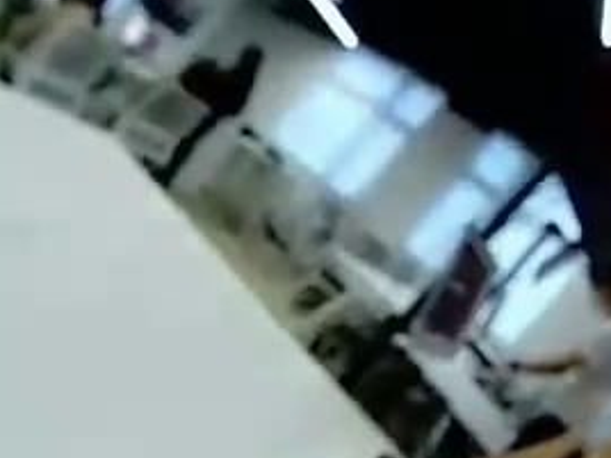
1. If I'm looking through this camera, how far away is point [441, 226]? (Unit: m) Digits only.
4.365
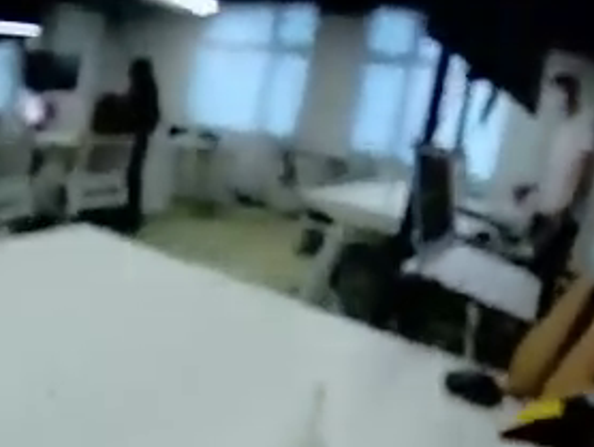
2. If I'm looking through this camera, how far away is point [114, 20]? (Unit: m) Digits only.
5.331
